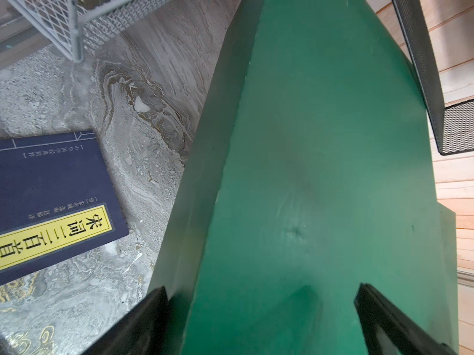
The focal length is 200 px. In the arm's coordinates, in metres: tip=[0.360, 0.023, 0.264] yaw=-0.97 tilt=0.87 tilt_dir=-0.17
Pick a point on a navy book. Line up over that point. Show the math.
Navy book: pixel (53, 215)
Going straight down, the gripper lands at: (153, 234)
Error right in the picture ~ -0.102 m
Error up in the picture ~ 0.030 m
Picture right, in the arm's axes = (cos(yaw), sin(yaw)) = (cos(-0.97), sin(-0.97)) = (0.565, -0.825)
Picture up, in the arm's axes = (-sin(yaw), cos(yaw)) = (0.825, 0.565)
Move = error right * picture right + error up * picture up = -0.102 * (0.565, -0.825) + 0.030 * (0.825, 0.565) = (-0.033, 0.101) m
New position = tip + move = (0.360, 0.023) + (-0.033, 0.101) = (0.327, 0.124) m
Length of the move = sqrt((-0.033)**2 + 0.101**2) = 0.106 m
Already lined up (within 0.02 m)? 0.106 >= 0.02, so no
